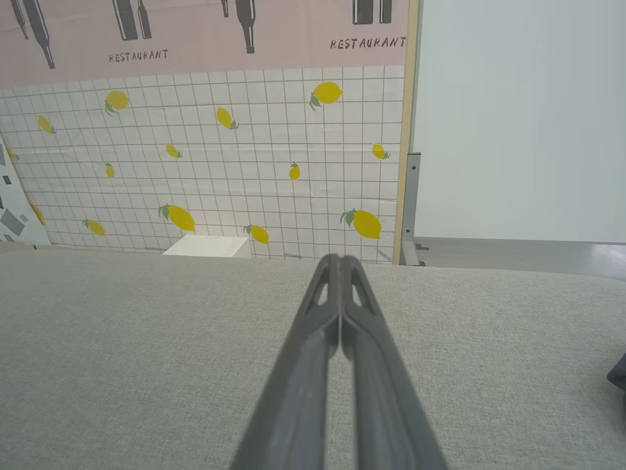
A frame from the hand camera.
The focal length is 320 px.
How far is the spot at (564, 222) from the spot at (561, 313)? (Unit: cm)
approximately 76.3 cm

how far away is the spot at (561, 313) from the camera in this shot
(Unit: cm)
approximately 32.8 cm

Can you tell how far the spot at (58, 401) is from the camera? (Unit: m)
approximately 0.259 m

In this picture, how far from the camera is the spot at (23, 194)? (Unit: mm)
approximately 1063 mm

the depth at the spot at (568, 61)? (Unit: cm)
approximately 74.0 cm

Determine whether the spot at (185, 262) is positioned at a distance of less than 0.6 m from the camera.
yes

